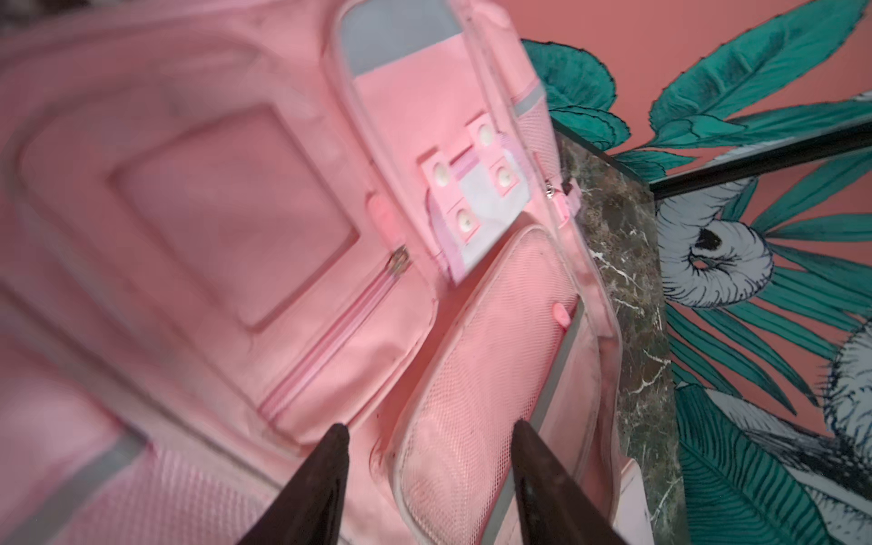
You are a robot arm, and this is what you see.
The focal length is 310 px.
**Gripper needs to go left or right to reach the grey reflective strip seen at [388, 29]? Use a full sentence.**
Relative to the gripper, the grey reflective strip seen at [388, 29] is on the left.

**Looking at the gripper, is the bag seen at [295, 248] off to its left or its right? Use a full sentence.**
The bag seen at [295, 248] lies to the gripper's left.

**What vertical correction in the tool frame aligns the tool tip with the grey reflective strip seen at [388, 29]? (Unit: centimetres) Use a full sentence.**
In the tool frame, the up-or-down offset from the tool line to the grey reflective strip seen at [388, 29] is 12.2 cm up.

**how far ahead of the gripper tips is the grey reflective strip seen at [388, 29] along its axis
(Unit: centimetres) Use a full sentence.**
The forward offset of the grey reflective strip seen at [388, 29] from the gripper's fingertips along the approach axis is 16.1 cm.

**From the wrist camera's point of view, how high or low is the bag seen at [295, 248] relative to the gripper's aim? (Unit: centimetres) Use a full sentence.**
In gripper coordinates, the vertical delta from the gripper's pointing axis to the bag seen at [295, 248] is 3.2 cm up.

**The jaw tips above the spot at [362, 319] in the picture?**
No.

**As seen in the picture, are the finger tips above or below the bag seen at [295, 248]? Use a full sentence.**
The finger tips appear below the bag seen at [295, 248] in the picture.

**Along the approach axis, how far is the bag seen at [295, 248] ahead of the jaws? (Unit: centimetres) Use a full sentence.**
Counting only the direction the gripper points, the bag seen at [295, 248] is ahead of the jaw tips by 6.3 cm.

